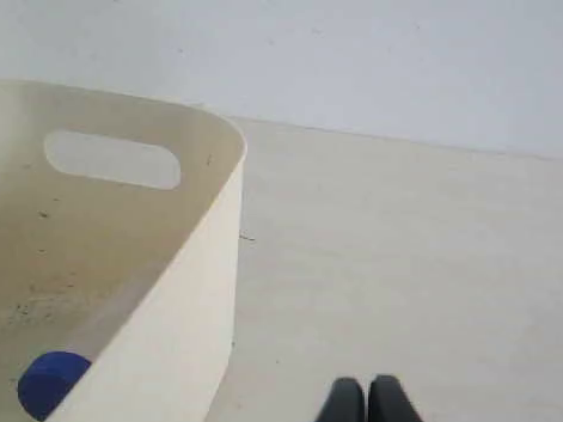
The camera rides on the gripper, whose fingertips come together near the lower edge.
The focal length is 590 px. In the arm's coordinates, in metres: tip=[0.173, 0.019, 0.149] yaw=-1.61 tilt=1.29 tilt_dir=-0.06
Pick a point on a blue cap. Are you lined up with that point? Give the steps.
Blue cap: pixel (51, 381)
Where the gripper would land if it went straight down: below the picture
Gap right in the picture ~ -0.125 m
Gap up in the picture ~ 0.097 m
Picture right, in the arm's axes = (cos(yaw), sin(yaw)) = (cos(-1.61), sin(-1.61)) = (-0.039, -0.999)
Picture up, in the arm's axes = (-sin(yaw), cos(yaw)) = (0.999, -0.039)
Move = gap right * picture right + gap up * picture up = -0.125 * (-0.039, -0.999) + 0.097 * (0.999, -0.039) = (0.102, 0.121) m
New position = tip + move = (0.173, 0.019) + (0.102, 0.121) = (0.275, 0.140) m
Length of the move = sqrt(0.102**2 + 0.121**2) = 0.158 m
Lined up (within 0.02 m)? 0.158 >= 0.02, so no
